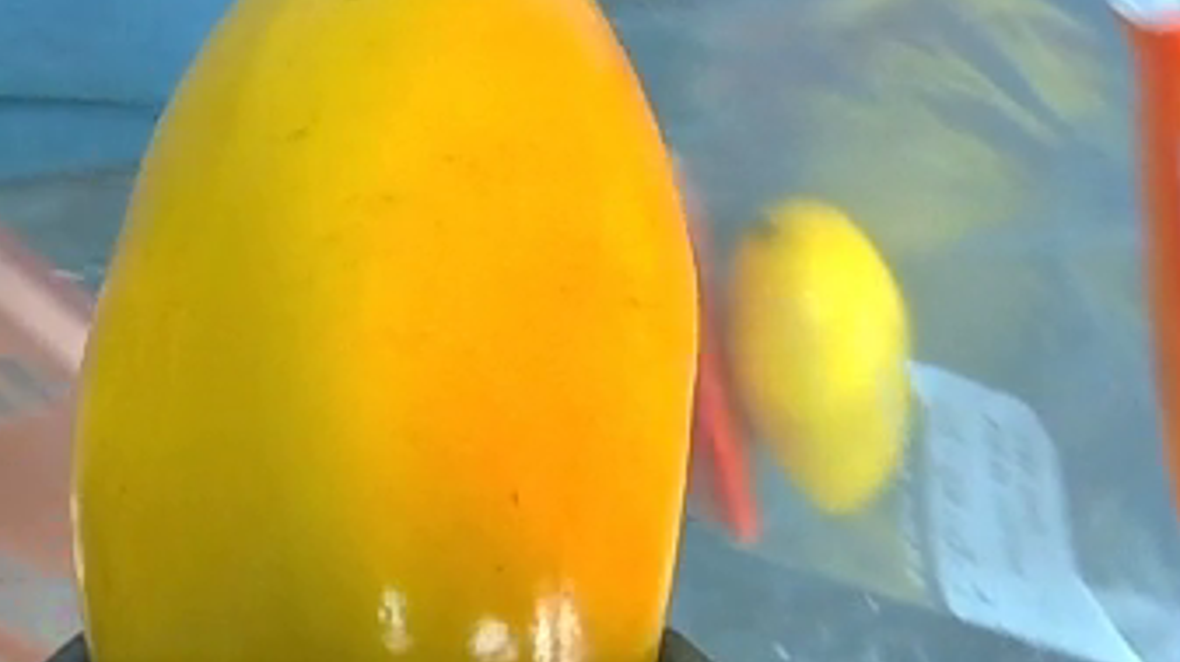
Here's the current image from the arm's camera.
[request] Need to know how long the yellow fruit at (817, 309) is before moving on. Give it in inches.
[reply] It comes to about 4.3 in.
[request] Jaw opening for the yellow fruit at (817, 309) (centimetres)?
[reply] It's about 5.7 cm across.
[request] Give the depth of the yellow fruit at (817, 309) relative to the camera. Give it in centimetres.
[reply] Looks like 45.4 cm.
